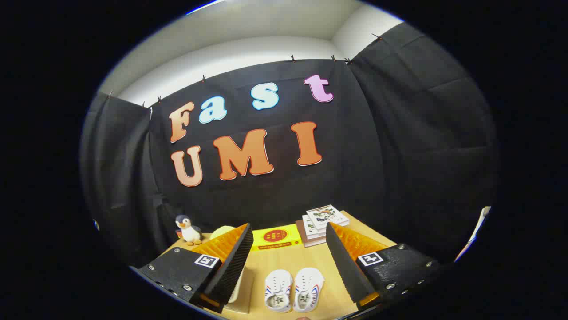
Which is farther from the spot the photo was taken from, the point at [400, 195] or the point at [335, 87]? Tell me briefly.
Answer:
Looks like the point at [335, 87].
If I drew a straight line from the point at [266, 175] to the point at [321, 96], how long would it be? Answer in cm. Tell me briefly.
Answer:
About 69.5 cm.
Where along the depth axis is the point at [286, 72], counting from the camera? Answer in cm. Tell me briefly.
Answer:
85.8 cm.
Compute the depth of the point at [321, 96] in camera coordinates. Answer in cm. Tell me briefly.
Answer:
Roughly 86.3 cm from the viewpoint.
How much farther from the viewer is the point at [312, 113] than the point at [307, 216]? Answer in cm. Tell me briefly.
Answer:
17.3 cm, approximately.
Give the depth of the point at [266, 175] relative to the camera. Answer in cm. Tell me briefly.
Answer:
I'd estimate 83.1 cm.
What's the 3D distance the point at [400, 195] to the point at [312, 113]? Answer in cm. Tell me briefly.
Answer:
Best guess: 86.6 cm.
